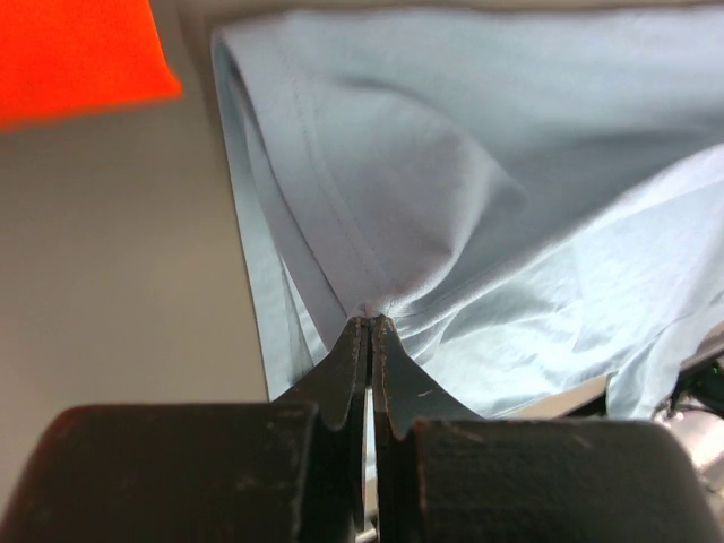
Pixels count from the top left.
1. What's the z-distance of pixel [238, 330] from the camera, in mm? Number only.
237
2. What's the z-distance of pixel [388, 266] from the camera, in mm? Number only.
197
3. What's the z-distance of pixel [506, 153] from the camera, in mm? Number only.
254
4. What's the z-distance of pixel [34, 95] from the camera, in mm? Number only.
127
5. What's the z-distance of pixel [671, 286] from the camera, in mm? Number only.
466
6. What's the z-distance of pixel [542, 83] from the camera, in mm? Number only.
239
7. I want to know how far pixel [625, 243] is from the camera. [mm] Number only.
372
